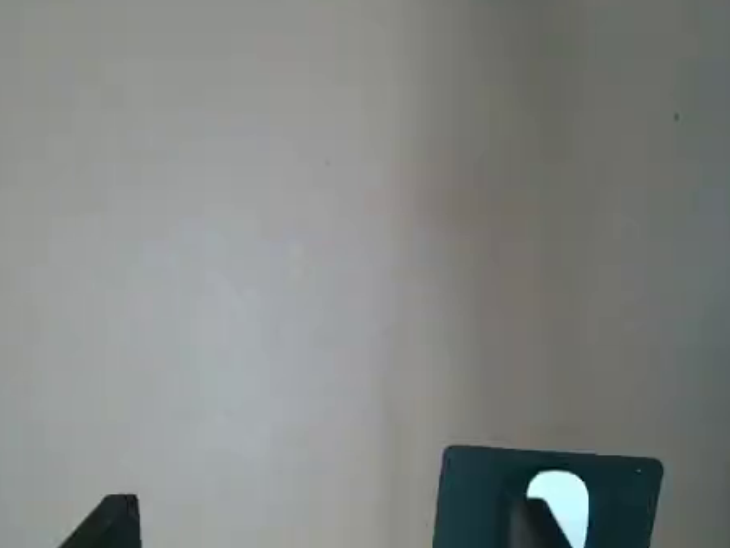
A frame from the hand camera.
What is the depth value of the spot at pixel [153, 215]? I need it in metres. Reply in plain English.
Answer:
In this image, the depth of the spot at pixel [153, 215] is roughly 0.544 metres.
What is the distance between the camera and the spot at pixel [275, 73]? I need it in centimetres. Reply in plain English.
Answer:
Measured from the camera, the spot at pixel [275, 73] is 52.7 centimetres away.
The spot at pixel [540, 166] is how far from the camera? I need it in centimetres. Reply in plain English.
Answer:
The z-distance from the camera to the spot at pixel [540, 166] is 53.8 centimetres.
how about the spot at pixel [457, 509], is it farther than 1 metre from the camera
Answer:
no
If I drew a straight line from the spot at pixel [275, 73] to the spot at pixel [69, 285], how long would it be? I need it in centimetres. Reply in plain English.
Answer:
The real-world distance between the spot at pixel [275, 73] and the spot at pixel [69, 285] is approximately 25.7 centimetres.
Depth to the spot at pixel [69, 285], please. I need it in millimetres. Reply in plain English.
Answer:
Measured from the camera, the spot at pixel [69, 285] is 552 millimetres away.
